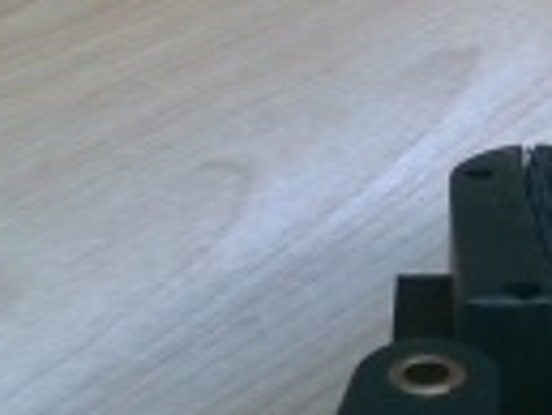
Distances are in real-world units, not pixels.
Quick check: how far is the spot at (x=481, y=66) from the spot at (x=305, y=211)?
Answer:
4.7 cm
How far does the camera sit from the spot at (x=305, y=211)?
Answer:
16.3 cm
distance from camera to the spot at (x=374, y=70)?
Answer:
17.6 cm
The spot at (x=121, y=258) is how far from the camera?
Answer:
15.9 cm
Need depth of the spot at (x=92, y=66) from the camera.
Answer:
17.4 cm
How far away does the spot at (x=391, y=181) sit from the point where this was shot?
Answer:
16.6 cm
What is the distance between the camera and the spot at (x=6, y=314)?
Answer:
15.5 cm
